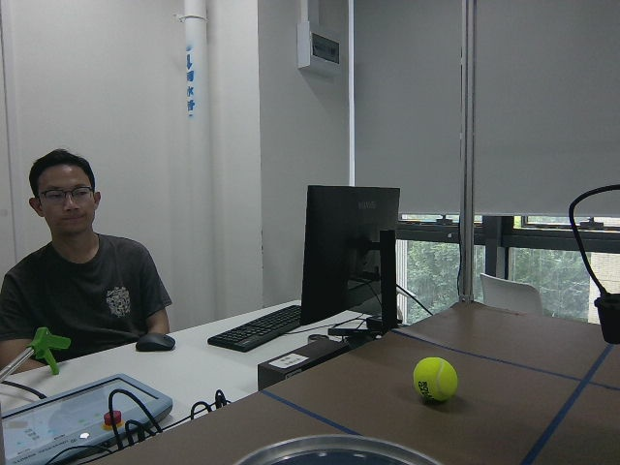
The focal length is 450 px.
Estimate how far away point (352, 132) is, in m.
2.858
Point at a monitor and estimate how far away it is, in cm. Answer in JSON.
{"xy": [350, 220], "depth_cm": 112.7}
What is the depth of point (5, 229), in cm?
200.3
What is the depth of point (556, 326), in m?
1.080
